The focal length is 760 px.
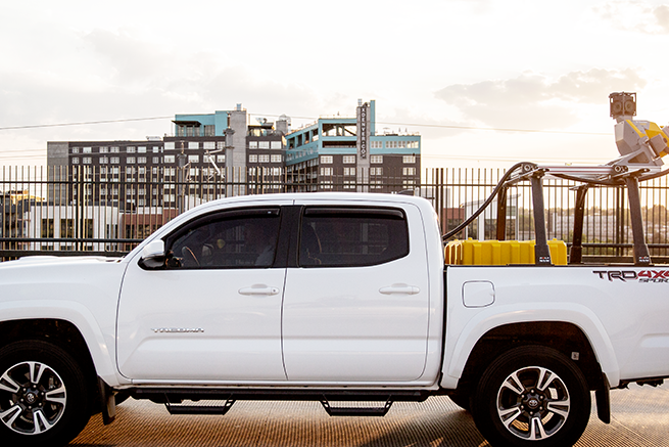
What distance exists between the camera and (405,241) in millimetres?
5786

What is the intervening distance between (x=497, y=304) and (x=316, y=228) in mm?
1462

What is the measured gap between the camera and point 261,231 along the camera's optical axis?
19.2 feet

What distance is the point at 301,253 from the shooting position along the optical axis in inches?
227

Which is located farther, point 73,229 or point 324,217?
point 73,229

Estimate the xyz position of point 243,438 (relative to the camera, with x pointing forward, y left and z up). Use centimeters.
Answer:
(624, 74, -175)

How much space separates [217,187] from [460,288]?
12.2 meters

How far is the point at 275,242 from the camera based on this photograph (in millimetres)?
5788

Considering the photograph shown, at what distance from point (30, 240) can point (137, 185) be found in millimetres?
2761

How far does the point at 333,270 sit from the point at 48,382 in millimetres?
2304

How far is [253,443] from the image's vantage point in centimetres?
608

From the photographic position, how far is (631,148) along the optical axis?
629 cm

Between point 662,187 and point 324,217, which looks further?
point 662,187

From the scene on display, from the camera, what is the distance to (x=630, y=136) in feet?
20.6

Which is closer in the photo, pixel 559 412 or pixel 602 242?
pixel 559 412

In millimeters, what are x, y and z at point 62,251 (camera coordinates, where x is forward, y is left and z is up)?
(16506, 5939, -603)

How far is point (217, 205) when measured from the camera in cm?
591

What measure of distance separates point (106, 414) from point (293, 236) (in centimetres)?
195

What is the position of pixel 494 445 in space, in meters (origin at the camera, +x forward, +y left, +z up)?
(5.70, -1.18, -1.64)

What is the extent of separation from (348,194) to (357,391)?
1.50m

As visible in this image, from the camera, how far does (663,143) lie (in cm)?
616
